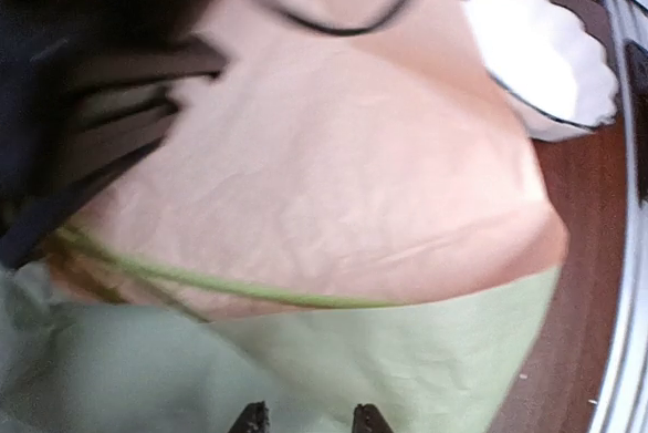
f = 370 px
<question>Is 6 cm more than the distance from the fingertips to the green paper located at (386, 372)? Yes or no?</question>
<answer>No.</answer>
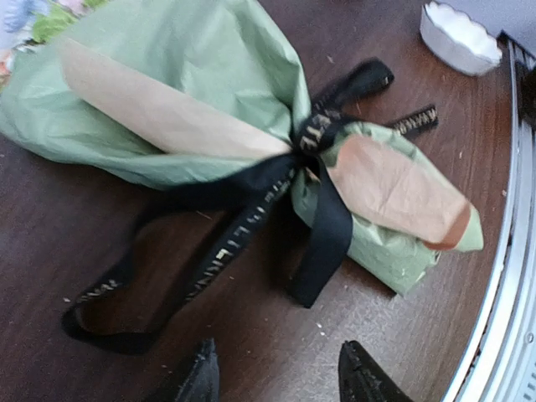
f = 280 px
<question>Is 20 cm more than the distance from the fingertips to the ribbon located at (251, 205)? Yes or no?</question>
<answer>Yes.</answer>
